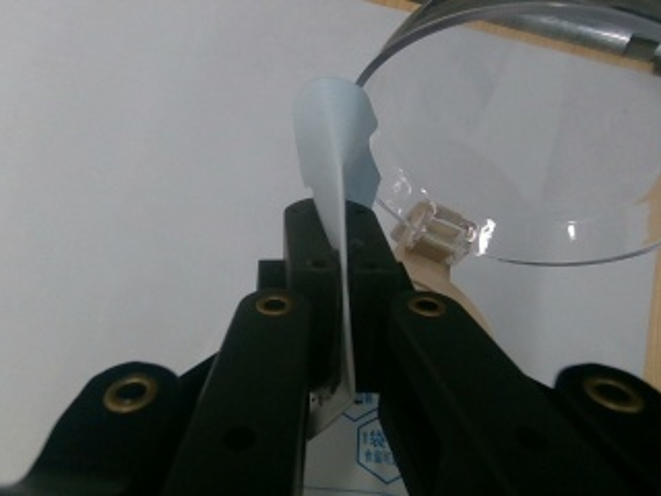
z offset pixel (27, 342) from pixel (420, 220): 84 mm
pixel (257, 385) depth from viewpoint: 60 mm
depth of pixel (277, 102): 270 mm
pixel (209, 166) distance to camera: 257 mm
pixel (219, 292) camera distance: 239 mm
distance from camera to pixel (58, 91): 261 mm
